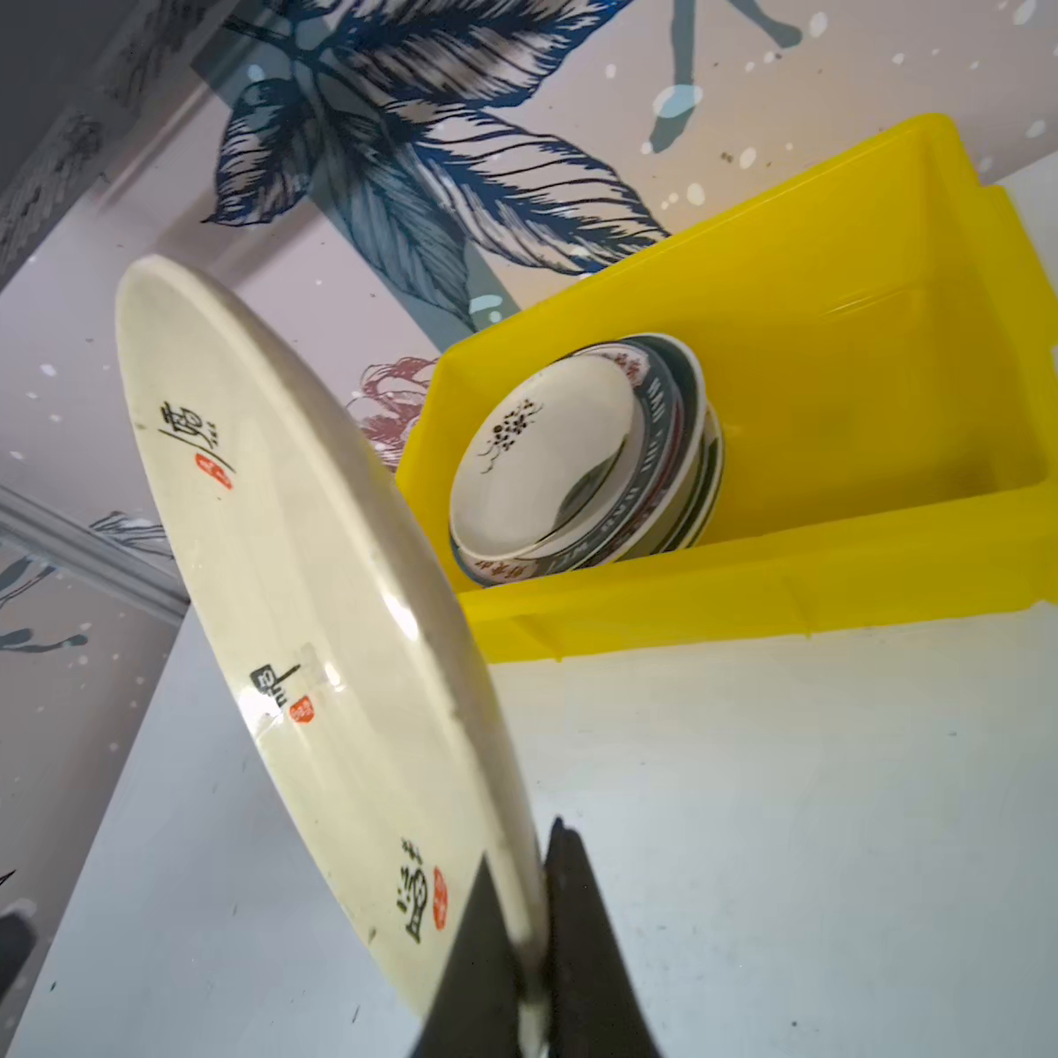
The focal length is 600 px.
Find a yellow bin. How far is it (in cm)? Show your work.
Location: (863, 306)
Edge pixels: (656, 245), (843, 627)
Apparent size = √((843 − 656)² + (627 − 245)²) = 425 px
True size ≈ 25.4 cm
Distance = focal length × true size ÷ apparent size = 600 × 25.4 ÷ 425 = 35.9 cm
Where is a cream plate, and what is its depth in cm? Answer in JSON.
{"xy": [352, 666], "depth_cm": 15.6}
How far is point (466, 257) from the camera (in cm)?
47.6
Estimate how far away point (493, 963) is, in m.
0.07
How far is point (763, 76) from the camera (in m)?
0.38
